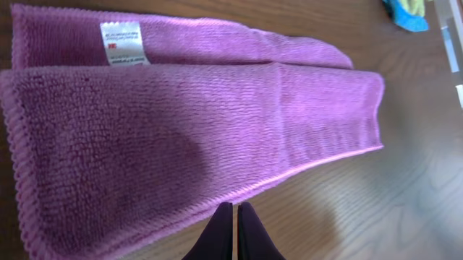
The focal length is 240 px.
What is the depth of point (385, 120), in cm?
33.0
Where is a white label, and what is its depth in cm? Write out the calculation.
Position in the image: (121, 33)
Edge pixels: (105, 48), (141, 39)
Apparent size = √((141 − 105)² + (48 − 39)²) = 37 px
Physical size ≈ 1.9 cm
Distance = focal length × physical size ÷ apparent size = 240 × 1.9 ÷ 37 = 12.3 cm
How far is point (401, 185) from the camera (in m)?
0.331
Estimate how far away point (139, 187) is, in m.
0.095
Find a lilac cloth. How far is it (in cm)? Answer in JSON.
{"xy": [150, 141], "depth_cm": 9.9}
